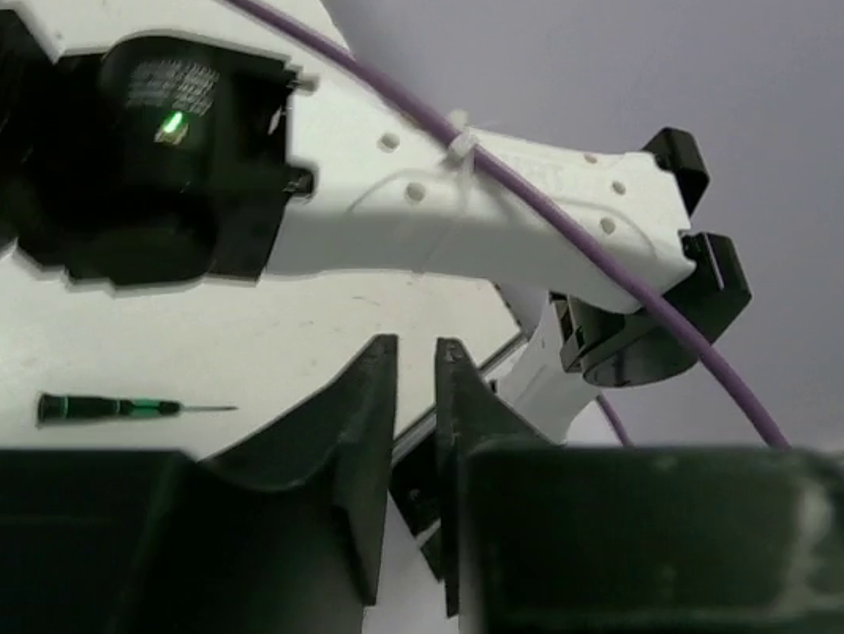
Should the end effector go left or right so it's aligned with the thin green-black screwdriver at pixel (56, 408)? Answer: Left
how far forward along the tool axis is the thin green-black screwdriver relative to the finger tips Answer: Approx. 11.7 cm
